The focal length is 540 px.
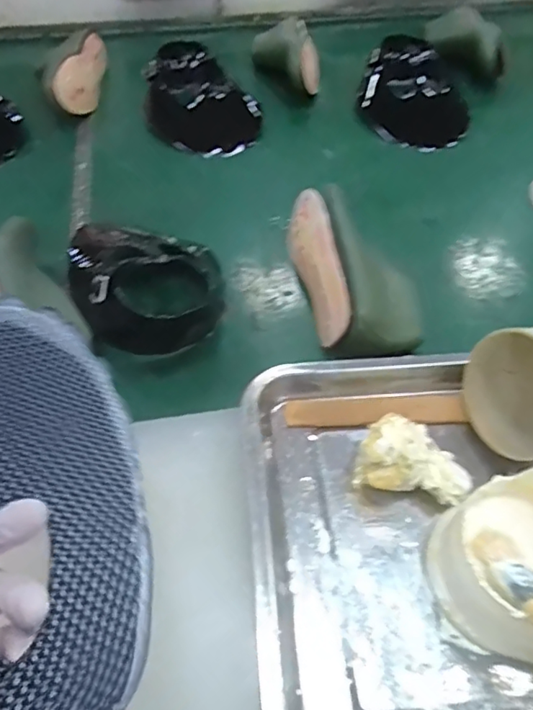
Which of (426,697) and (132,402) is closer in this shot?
(426,697)

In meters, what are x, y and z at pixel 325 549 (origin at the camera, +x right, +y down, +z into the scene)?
(0.039, 0.131, 0.363)

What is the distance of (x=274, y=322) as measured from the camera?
0.561m

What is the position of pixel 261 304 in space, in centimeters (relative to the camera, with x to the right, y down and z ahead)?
(-0.5, -5.3, 56.2)

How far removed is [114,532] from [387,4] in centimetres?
105.0

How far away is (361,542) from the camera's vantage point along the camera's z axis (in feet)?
1.199

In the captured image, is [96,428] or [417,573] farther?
[417,573]

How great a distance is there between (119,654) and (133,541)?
0.177ft

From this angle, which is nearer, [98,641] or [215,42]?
[98,641]

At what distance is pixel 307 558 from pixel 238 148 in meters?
0.557

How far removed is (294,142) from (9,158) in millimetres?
389

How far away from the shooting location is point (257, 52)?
2.749ft

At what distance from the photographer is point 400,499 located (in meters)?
0.386

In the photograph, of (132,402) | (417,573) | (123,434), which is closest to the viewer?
(123,434)

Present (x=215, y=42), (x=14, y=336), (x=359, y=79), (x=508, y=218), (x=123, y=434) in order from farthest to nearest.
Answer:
(x=215, y=42), (x=359, y=79), (x=508, y=218), (x=123, y=434), (x=14, y=336)

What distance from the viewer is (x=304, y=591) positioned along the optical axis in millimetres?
346

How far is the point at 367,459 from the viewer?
37.5cm

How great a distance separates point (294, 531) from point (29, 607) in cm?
17.9

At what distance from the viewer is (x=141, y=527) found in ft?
0.925

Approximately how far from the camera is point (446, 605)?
0.328m

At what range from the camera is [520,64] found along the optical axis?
1038mm

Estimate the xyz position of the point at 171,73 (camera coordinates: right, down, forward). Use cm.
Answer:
(-13.0, -38.5, 73.7)

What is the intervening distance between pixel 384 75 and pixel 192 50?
0.285 m
